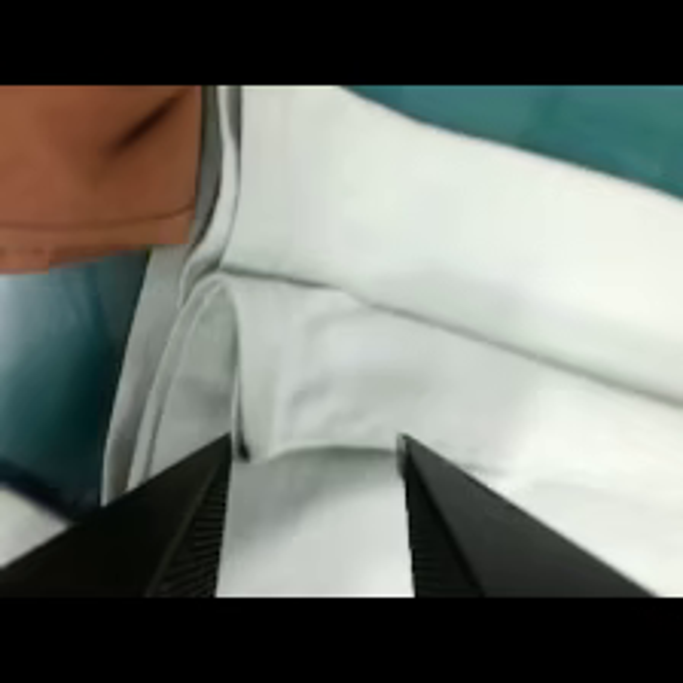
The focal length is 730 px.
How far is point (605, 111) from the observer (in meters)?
0.226

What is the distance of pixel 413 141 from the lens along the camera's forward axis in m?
0.200

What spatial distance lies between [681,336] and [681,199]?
4.4 centimetres

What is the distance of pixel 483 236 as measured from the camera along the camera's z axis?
0.211 m

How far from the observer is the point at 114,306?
0.184 m

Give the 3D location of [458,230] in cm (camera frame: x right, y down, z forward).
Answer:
(4.0, -3.5, 20.8)

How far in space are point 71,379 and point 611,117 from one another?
0.177 metres

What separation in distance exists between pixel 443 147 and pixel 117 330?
10.1cm

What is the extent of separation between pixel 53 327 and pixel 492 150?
129mm

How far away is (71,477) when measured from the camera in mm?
187

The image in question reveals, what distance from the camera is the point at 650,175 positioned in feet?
0.767

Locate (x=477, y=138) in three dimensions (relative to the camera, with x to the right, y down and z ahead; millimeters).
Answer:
(45, -61, 209)

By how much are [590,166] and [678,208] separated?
0.033m

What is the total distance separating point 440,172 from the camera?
0.669ft

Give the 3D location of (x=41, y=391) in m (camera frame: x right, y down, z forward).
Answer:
(-0.069, 0.010, 0.182)

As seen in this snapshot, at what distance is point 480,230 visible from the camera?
0.690 feet

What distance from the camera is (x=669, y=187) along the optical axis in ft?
0.777

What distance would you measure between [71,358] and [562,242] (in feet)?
0.471
